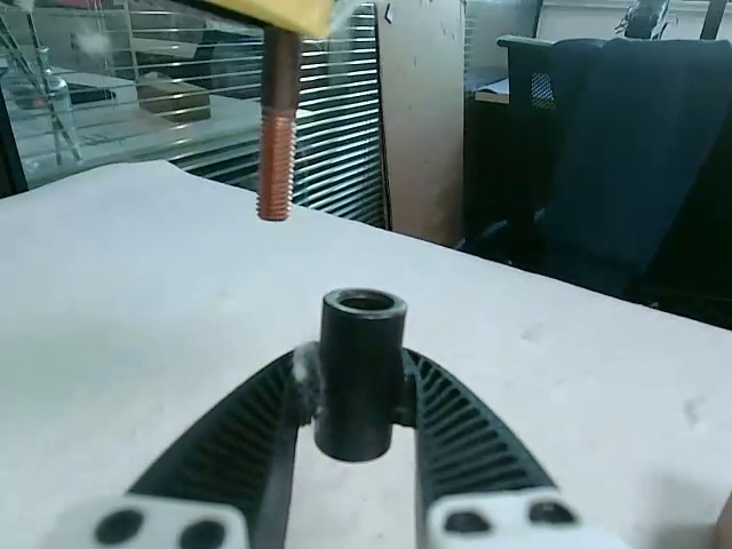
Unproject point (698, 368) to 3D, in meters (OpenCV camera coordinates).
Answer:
(0.228, 0.067, 0.366)

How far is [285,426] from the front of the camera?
104 mm

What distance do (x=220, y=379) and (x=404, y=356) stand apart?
21.8cm

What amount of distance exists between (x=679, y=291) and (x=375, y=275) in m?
0.460

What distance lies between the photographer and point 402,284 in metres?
0.432

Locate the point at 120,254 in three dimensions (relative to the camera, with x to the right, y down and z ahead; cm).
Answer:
(-21.9, -1.7, 44.4)

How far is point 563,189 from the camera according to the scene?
1.814 ft

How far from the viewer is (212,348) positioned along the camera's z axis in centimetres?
34.0

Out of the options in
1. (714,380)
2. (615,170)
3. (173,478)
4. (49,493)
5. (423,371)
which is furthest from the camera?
(615,170)

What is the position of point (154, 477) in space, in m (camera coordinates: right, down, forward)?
(-0.036, 0.033, 0.085)

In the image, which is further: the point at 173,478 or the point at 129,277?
the point at 129,277

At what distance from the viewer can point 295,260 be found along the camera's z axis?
17.91 inches

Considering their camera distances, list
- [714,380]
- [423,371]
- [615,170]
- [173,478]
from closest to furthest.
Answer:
1. [173,478]
2. [423,371]
3. [714,380]
4. [615,170]

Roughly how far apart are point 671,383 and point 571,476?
12.7 cm

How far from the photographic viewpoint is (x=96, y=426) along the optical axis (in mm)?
278

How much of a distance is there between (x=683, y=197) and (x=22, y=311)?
0.602 metres

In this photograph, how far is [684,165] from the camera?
0.500 m

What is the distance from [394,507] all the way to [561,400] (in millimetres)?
134

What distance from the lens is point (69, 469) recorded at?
253 millimetres

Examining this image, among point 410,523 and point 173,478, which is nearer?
point 173,478

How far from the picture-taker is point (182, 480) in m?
0.085

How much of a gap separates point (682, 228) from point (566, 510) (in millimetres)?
625

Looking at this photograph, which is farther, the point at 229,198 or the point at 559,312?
the point at 229,198
